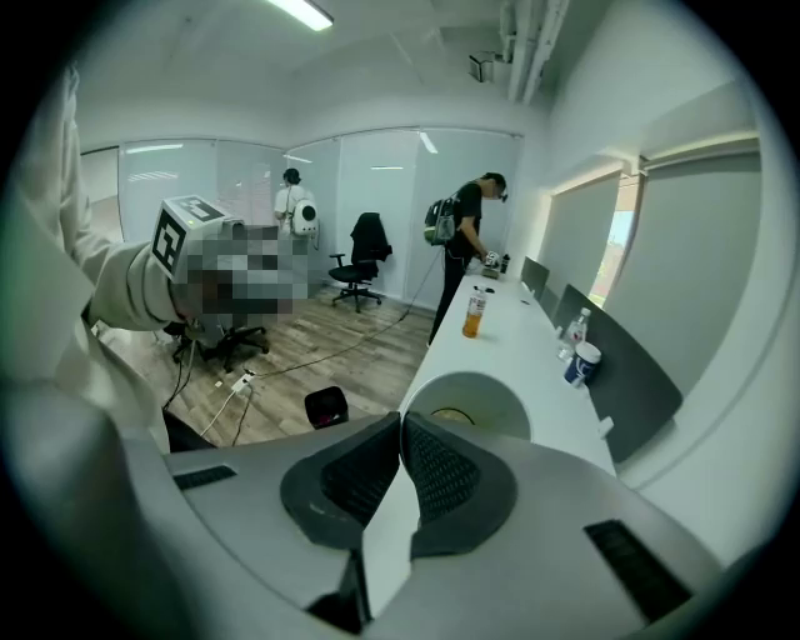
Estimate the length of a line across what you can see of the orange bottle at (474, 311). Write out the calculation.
Real size: about 20.0 cm
Edge pixels: (467, 337), (482, 288)
Apparent size = sqrt((482 - 467)^2 + (337 - 288)^2) = 51 px
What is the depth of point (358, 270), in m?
2.408
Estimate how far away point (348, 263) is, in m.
2.887
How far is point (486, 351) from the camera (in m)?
0.664
